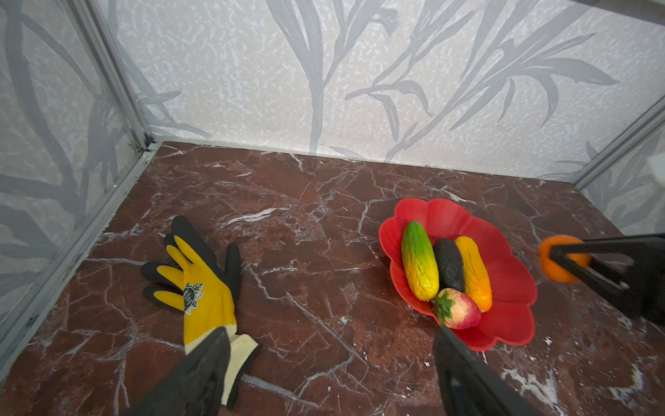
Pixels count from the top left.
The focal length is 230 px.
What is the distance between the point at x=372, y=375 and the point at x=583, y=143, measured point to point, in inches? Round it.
32 inches.
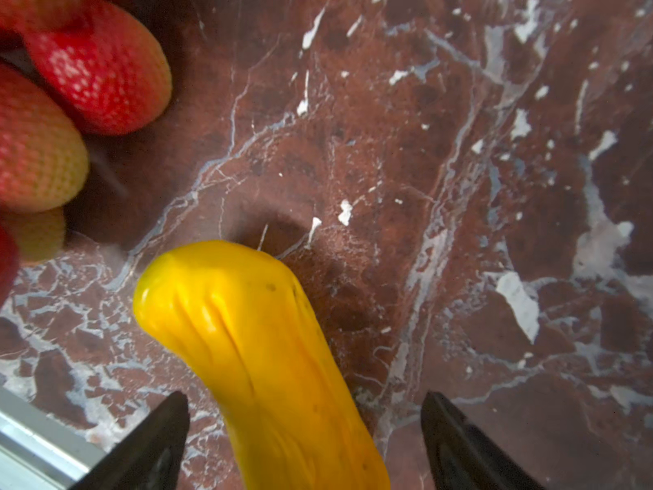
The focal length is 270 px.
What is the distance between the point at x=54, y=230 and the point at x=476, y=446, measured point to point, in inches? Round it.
6 inches.
